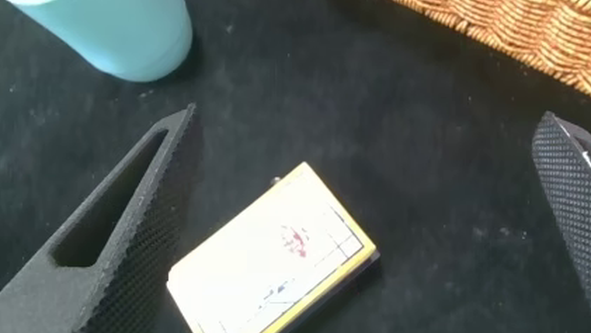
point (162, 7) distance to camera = 28.0 cm
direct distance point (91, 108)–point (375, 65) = 19.8 cm
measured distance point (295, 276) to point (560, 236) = 13.2 cm
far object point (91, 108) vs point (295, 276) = point (91, 108)
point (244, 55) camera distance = 30.8 cm
